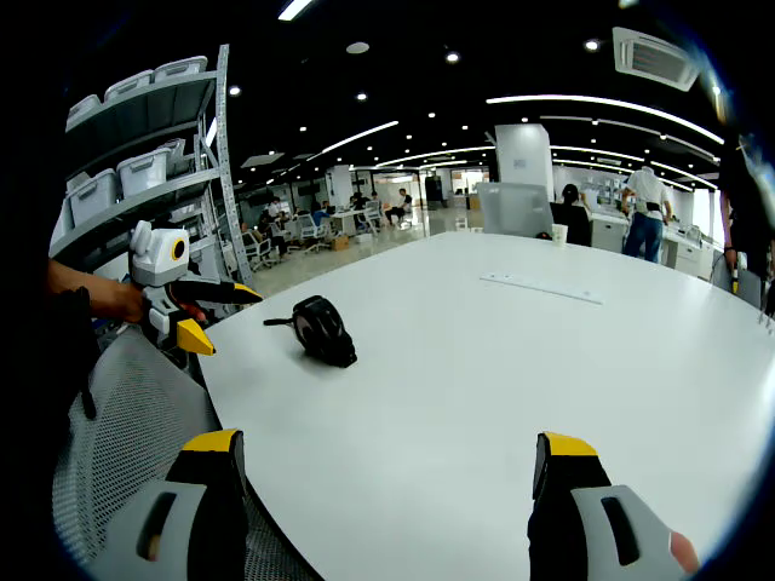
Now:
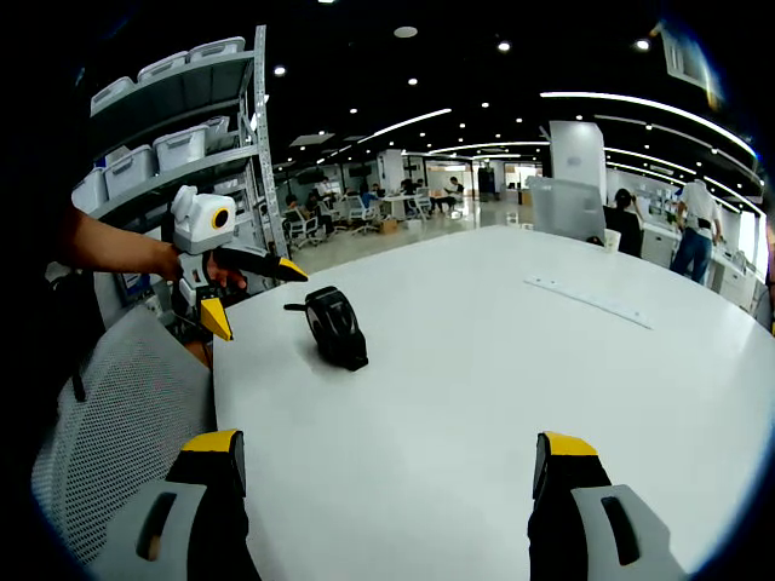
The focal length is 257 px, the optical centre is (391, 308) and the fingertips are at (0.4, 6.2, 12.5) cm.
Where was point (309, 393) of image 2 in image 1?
[301, 397]
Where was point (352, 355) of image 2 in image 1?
[343, 354]
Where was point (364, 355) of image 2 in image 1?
[353, 353]
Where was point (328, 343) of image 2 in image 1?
[319, 346]
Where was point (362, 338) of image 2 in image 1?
[349, 338]
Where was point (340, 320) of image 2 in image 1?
[330, 322]
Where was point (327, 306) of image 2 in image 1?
[317, 312]
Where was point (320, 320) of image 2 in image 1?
[311, 325]
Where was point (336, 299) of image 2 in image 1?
[323, 305]
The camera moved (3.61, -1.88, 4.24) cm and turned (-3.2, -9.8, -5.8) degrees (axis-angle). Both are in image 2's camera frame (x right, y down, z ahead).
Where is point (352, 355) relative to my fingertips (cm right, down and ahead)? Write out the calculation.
Same point in image 1: (343, 354)
Lens distortion: small
With the camera's turn undone = (343, 354) rotated by (3.2, 9.8, 5.8) degrees = (384, 336)
Disparity in x = 384 - 352 = 32 px
Pixels from centre = 384 - 391 = -7 px
Depth = (focal length · move right - pixels from centre · move ahead) / disparity = (257 · 3.61 - (-7) · 4.24) / 32 = (927.77 - (-29.68)) / 32 = 957.45 / 32 = 29.9 cm
Right of the camera = (x - centre x) · depth / focal length = (352 - 391) · 29.9 / 257 = -4.5 cm
Down from the camera = (y - centre y) · depth / focal length = (355 - 308) · 29.9 / 257 = 5.5 cm
From the fingertips = (right, down, depth) - fingertips = (-4.5, 5.5, 29.9) - (0.4, 6.2, 12.5) = (-4.9, -0.7, 17.4) cm
Is that point where the fingertips would close? no
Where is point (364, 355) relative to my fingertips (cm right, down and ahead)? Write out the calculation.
Same point in image 1: (353, 353)
Lens distortion: small
With the camera's turn undone = (353, 353) rotated by (3.2, 9.8, 5.8) degrees = (394, 336)
Disparity in x = 394 - 364 = 30 px
Pixels from centre = 394 - 391 = 3 px
Depth = (focal length · move right - pixels from centre · move ahead) / disparity = (257 · 3.61 - 3 · 4.24) / 30 = (927.77 - 12.72) / 30 = 915.05 / 30 = 30.5 cm
Right of the camera = (x - centre x) · depth / focal length = (364 - 391) · 30.5 / 257 = -3.2 cm
Down from the camera = (y - centre y) · depth / focal length = (355 - 308) · 30.5 / 257 = 5.6 cm
From the fingertips = (right, down, depth) - fingertips = (-3.2, 5.6, 30.5) - (0.4, 6.2, 12.5) = (-3.6, -0.6, 18.0) cm
Is that point where the fingertips would close? no
